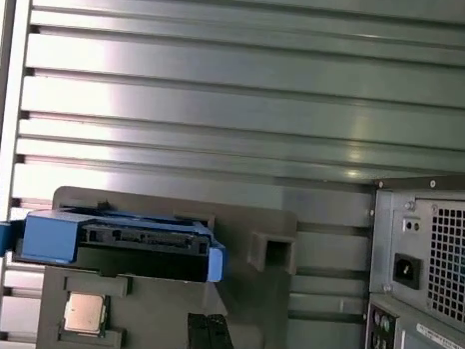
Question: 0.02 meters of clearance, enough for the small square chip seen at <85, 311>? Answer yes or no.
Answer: No.

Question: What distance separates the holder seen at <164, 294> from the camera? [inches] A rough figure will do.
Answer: It's roughly 14 inches from the lens.

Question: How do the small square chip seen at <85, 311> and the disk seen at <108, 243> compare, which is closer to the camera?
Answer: The disk, by the look of it.

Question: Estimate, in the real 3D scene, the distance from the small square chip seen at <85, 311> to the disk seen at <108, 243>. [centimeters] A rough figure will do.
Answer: My estimate is 16 centimeters.

